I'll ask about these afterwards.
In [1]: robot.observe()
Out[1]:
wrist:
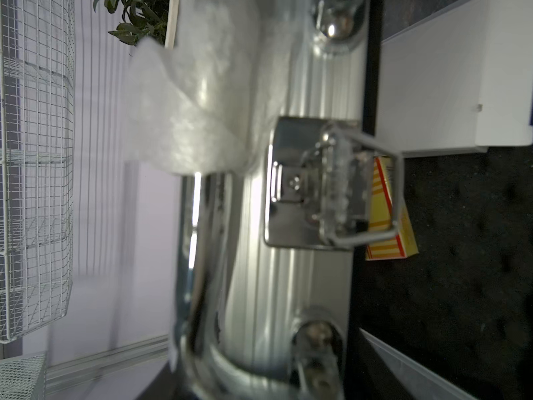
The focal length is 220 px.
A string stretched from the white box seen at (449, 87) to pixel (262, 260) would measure 178 mm.
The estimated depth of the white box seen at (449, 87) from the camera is 152 mm.
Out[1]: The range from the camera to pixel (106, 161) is 469 mm.
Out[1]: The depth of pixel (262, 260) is 64 mm.
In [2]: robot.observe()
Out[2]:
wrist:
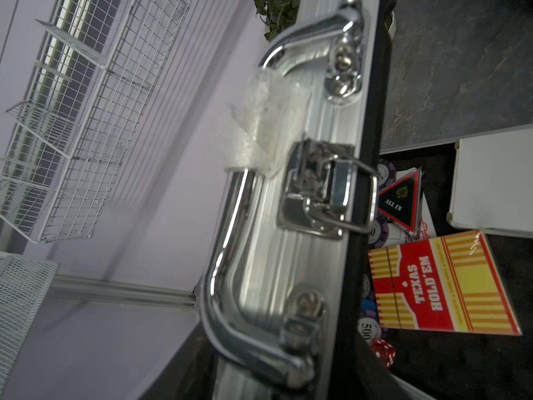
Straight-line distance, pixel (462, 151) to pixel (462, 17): 223 mm.
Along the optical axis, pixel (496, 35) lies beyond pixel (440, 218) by 59 mm.
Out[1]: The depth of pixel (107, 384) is 508 mm.
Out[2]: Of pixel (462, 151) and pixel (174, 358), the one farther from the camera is pixel (462, 151).
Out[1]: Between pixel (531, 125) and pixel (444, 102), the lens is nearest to pixel (531, 125).
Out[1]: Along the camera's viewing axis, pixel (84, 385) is 500 mm out.
